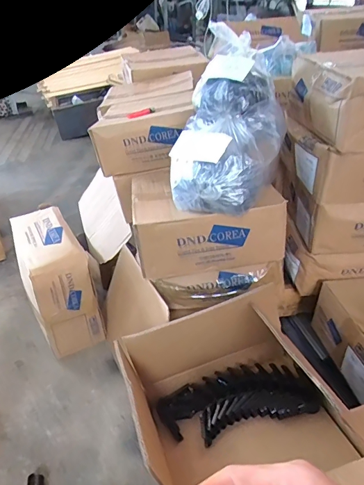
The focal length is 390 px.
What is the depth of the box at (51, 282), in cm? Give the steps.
Edges: (37, 210), (78, 352)
Physical size ≈ 40.1 cm
Size in the image = √((78 − 37)² + (352 − 210)²) = 148 px
Distance = focal length × physical size ÷ size in the image = 390 × 40.1 ÷ 148 = 105.7 cm
